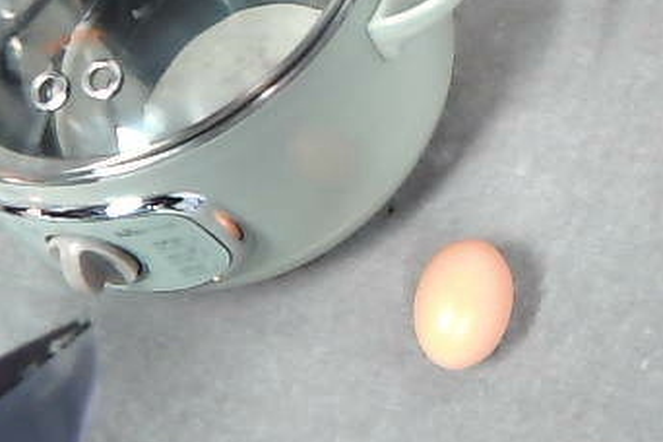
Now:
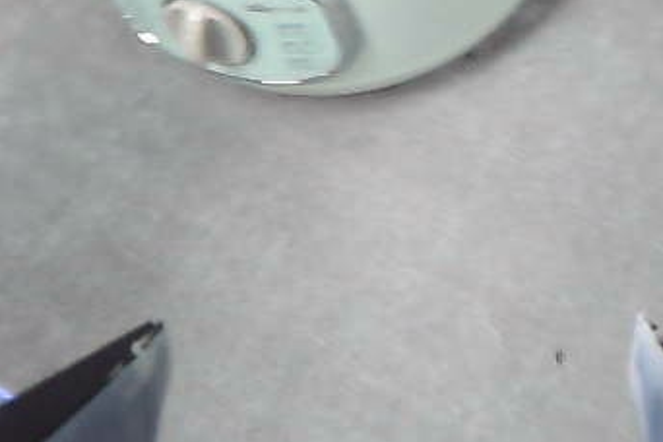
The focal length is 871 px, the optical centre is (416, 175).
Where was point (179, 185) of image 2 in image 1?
[119, 402]
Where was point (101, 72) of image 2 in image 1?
[39, 296]
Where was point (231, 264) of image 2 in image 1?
out of view
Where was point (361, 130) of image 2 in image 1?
[291, 311]
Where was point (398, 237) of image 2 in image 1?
[339, 421]
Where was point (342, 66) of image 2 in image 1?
[238, 264]
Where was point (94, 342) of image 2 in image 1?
out of view
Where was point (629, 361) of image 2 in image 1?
out of view
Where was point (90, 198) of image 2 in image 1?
hidden
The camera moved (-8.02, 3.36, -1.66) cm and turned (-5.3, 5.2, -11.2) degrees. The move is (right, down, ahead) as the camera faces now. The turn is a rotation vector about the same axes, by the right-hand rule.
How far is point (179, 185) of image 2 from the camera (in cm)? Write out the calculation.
In image 1: (119, 402)
Lens distortion: small
With the camera's turn undone = (119, 402) rotated by (5.3, -5.2, 11.2) degrees = (2, 255)
Disparity in x = 2 - 179 = -177 px
Pixels from centre = 2 - 416 = -414 px
Depth = (focal length * move right - pixels from centre * move ahead) / disparity = (871 * (-8.02) - (-414) * (-1.66)) / (-177) = (-6985.42 - 687.24) / (-177) = -7672.66 / (-177) = 43.3 cm
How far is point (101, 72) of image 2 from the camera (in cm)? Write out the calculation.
In image 1: (39, 296)
Lens distortion: small
With the camera's turn undone = (39, 296) rotated by (5.3, -5.2, 11.2) degrees = (-66, 133)
Disparity in x = -66 - 101 = -167 px
Pixels from centre = -66 - 416 = -482 px
Depth = (focal length * move right - pixels from centre * move ahead) / disparity = (871 * (-8.02) - (-482) * (-1.66)) / (-167) = (-6985.42 - 800.12) / (-167) = -7785.54 / (-167) = 46.6 cm
